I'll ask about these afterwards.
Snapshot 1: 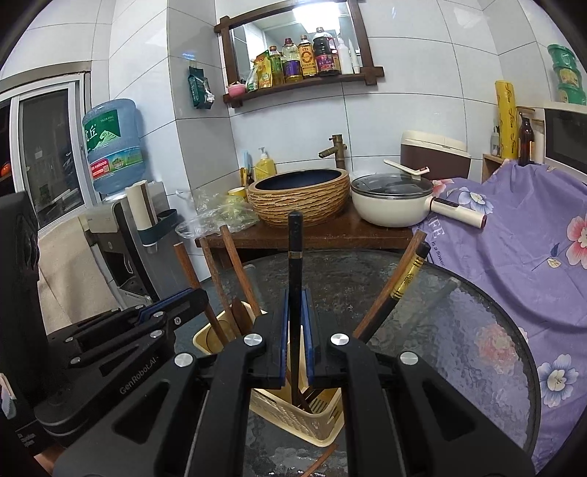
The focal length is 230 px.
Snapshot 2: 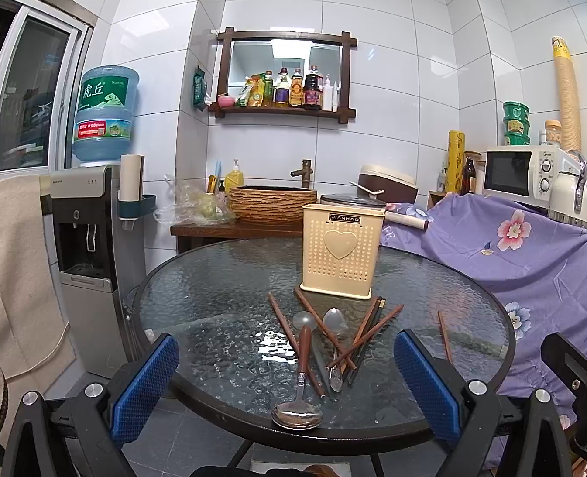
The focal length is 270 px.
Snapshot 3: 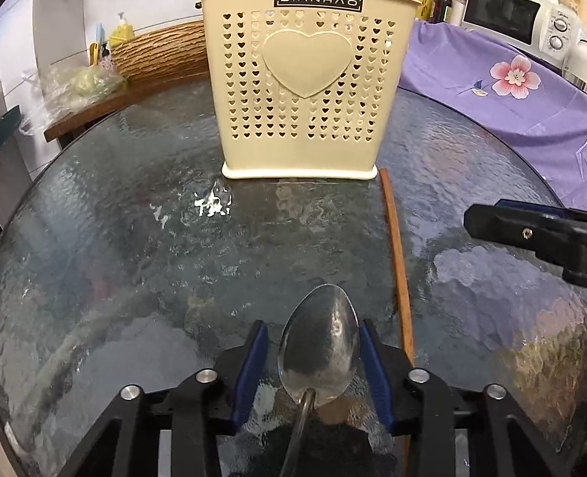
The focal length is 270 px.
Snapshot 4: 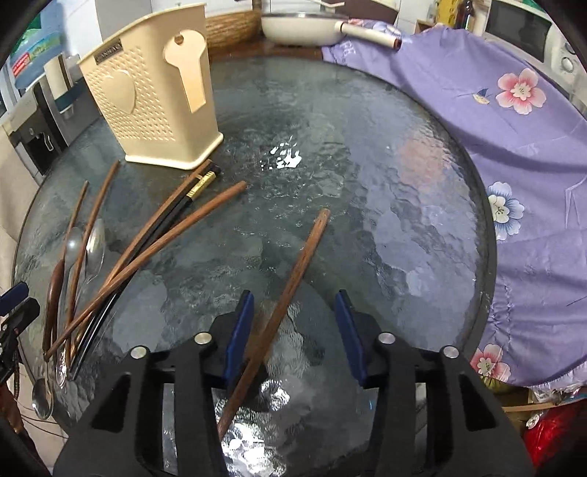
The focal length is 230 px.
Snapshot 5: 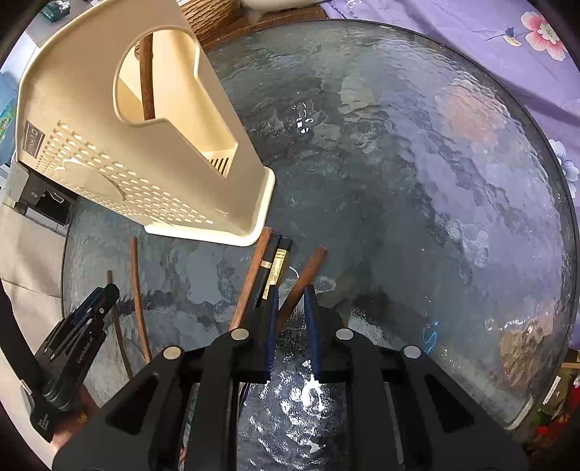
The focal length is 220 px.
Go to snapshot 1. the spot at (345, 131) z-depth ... 942 mm
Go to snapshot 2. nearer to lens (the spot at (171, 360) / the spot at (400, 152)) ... The spot at (171, 360)
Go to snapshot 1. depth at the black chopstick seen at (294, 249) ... 107 mm
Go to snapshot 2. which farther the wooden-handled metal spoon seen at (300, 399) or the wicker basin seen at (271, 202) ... The wicker basin
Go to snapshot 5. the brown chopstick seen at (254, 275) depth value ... 133 mm
